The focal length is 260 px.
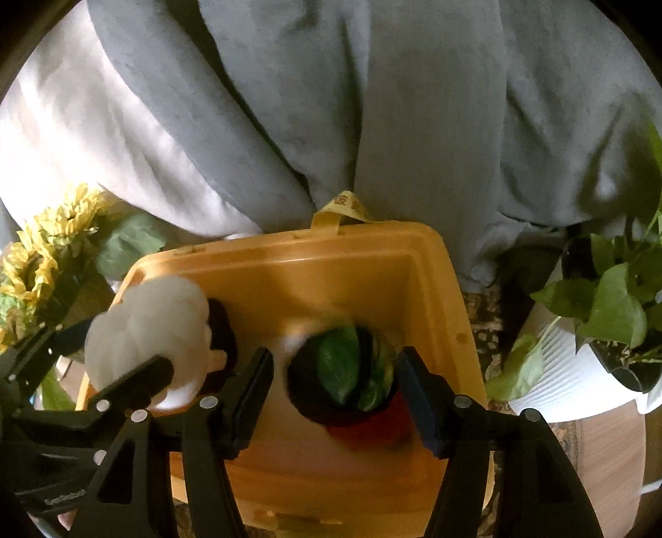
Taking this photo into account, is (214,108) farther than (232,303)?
No

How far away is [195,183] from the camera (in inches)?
10.83

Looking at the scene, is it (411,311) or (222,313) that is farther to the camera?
(222,313)

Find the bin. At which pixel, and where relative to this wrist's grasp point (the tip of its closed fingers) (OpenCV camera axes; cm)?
(430, 265), offset (6.2, -4.9, 3.2)

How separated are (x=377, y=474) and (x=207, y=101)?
0.324 m

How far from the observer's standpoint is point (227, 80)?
0.409 feet

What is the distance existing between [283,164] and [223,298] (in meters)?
0.138

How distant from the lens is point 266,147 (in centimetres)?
17.3

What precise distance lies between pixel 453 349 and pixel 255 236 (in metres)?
0.167

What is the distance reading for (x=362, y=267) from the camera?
0.198 m

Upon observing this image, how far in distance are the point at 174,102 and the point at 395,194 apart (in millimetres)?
177

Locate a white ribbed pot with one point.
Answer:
(579, 364)

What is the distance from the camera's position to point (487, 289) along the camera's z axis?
275mm

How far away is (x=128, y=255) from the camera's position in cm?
20.6

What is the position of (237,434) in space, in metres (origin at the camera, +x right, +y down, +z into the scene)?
(-0.030, 0.046, 0.064)

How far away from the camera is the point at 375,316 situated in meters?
0.249

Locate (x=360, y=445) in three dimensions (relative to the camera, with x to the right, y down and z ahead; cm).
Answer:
(2.3, 14.9, 20.1)

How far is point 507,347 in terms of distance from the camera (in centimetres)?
24.4

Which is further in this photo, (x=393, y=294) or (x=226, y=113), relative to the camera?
(x=393, y=294)
